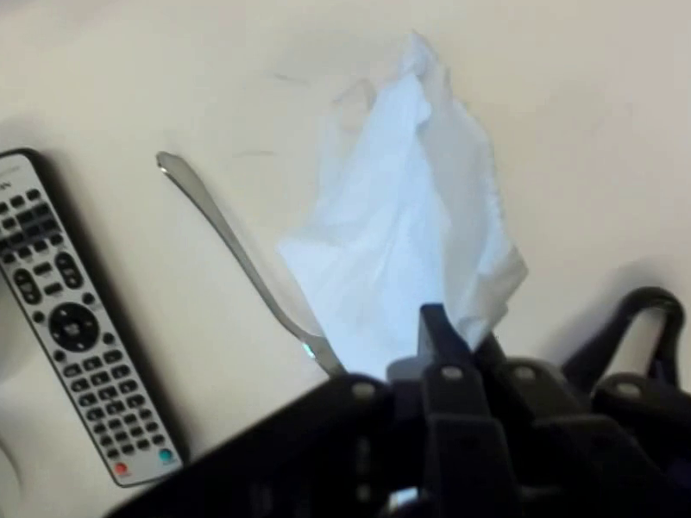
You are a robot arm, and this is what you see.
<question>Please determine whether the spot at (73, 300) is closer to the camera than the spot at (453, 290). Return a boolean.</question>
<answer>false</answer>
<question>Please determine whether the spot at (474, 60) is closer to the camera than the spot at (105, 455). Return a boolean.</question>
<answer>true</answer>
<question>Tell me the distance from the viewpoint to the spot at (594, 379). (in m)</question>
<answer>0.334 metres</answer>
<question>I'd like the distance from the camera to the spot at (625, 218). (in m)</question>
<answer>0.328 metres</answer>
<question>For this image, determine the depth of the spot at (99, 167). (in m)</question>
<answer>0.346 metres</answer>
<question>Measure how far the spot at (453, 290) and the spot at (625, 218) are from each other. (in m)</question>
<answer>0.206 metres</answer>
